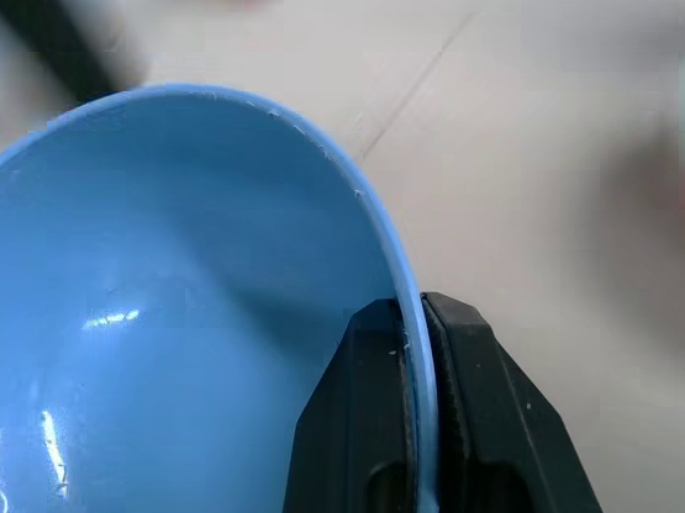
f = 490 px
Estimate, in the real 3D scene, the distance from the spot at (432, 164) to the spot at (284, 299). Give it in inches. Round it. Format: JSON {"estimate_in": 7}
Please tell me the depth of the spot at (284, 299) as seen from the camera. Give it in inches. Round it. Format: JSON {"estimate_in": 5}
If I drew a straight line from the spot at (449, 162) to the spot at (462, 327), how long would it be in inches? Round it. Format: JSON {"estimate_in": 9}
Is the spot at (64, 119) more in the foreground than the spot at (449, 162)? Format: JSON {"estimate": true}
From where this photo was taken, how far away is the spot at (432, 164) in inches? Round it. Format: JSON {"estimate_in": 11}
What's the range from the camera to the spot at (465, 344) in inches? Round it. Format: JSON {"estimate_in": 3}
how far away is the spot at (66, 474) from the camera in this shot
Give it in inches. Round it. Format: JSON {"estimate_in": 5}
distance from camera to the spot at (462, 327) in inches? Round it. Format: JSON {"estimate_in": 3}
